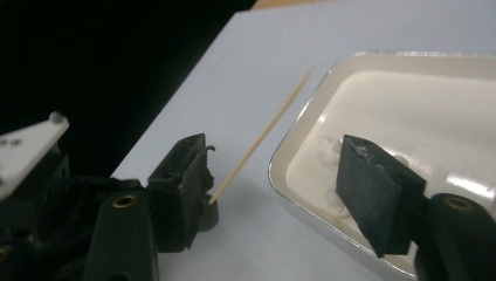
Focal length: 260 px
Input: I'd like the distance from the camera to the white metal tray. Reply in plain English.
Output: The photo places the white metal tray at a depth of 18.2 cm.
